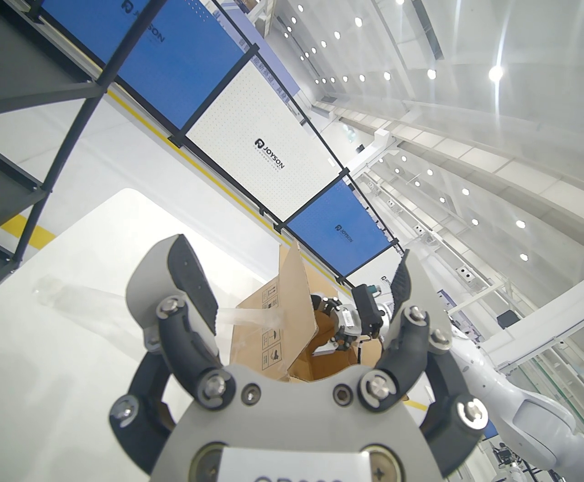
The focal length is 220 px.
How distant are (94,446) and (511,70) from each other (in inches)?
258.60

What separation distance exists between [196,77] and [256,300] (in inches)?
88.69

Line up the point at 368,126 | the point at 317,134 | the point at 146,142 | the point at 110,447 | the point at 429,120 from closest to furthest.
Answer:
the point at 110,447 < the point at 146,142 < the point at 317,134 < the point at 429,120 < the point at 368,126

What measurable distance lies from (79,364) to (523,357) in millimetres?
7183

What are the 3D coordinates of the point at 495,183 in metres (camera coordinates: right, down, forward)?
(4.945, -1.443, 5.153)

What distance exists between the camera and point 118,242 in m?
0.432

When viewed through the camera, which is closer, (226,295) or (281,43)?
(226,295)

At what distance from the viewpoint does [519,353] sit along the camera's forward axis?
4.364 m

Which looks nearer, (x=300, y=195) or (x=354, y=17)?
(x=300, y=195)

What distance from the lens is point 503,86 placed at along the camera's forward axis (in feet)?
13.132

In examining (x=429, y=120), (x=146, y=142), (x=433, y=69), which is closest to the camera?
(x=146, y=142)

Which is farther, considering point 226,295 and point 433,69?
point 433,69

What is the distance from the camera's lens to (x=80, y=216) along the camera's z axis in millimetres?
1005

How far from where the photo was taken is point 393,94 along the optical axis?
20.472 ft

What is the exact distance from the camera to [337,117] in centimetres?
688.1

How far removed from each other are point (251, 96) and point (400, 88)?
585.9 centimetres

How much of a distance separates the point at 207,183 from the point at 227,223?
503 millimetres

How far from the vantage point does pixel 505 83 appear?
3.936 m

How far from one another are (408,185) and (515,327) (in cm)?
483.5

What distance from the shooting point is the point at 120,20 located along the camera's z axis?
1583 mm

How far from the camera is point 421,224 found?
676.7 centimetres

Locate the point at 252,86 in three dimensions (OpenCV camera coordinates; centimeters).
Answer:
(-41.7, -144.3, 197.4)

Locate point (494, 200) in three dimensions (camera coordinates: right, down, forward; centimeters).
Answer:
(493.2, -102.3, 518.5)
